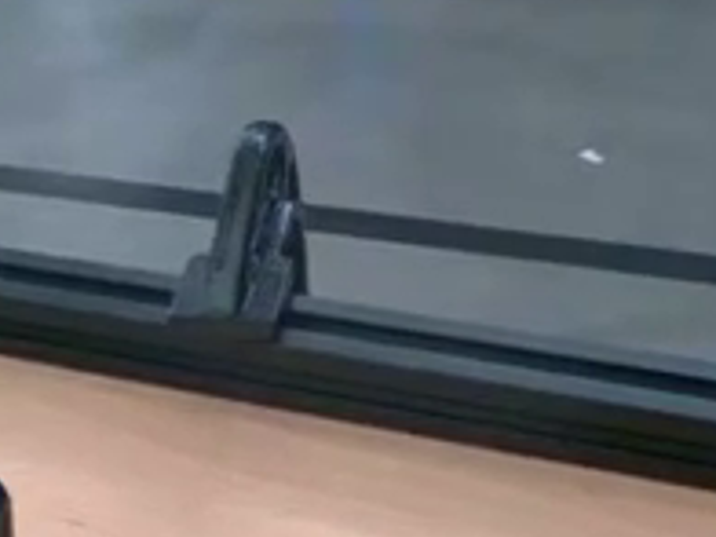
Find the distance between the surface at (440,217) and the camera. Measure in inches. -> 68 inches
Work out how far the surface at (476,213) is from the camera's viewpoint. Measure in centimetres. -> 174 centimetres
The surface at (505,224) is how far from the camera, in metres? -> 1.72 metres
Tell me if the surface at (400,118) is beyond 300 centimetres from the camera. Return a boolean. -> false
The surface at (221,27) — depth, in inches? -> 91 inches
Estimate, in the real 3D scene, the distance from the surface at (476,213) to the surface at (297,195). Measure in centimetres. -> 144 centimetres
